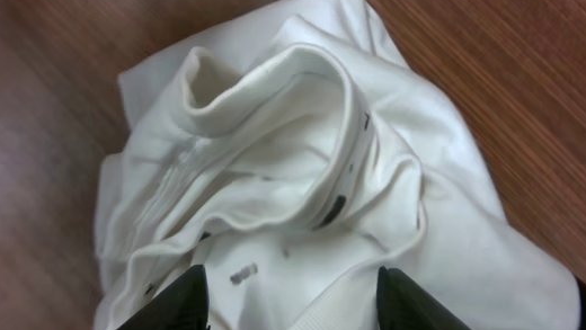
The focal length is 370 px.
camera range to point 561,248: 7 inches
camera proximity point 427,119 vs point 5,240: point 427,119
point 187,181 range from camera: 5 inches
